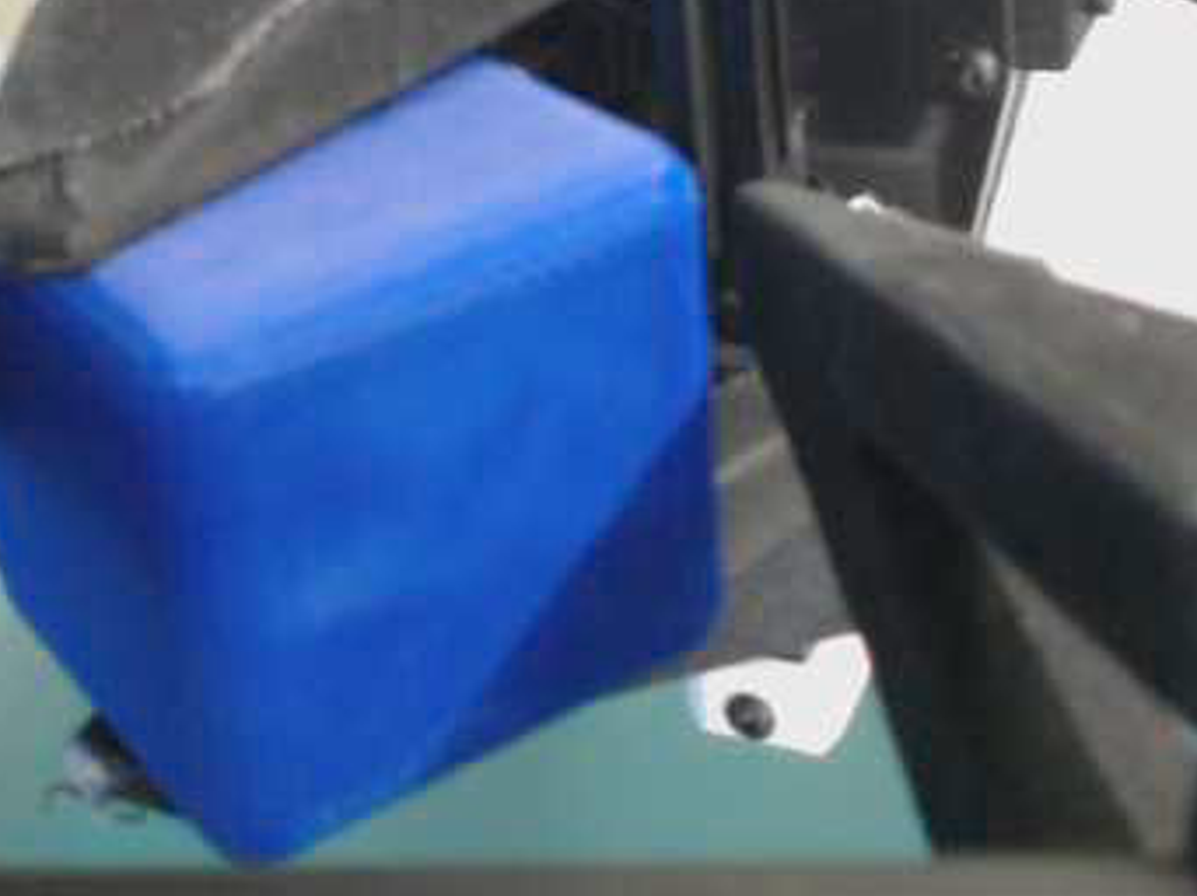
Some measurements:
the blue block at [344, 474] how wide
Measure in cm.
Around 4.8 centimetres across.
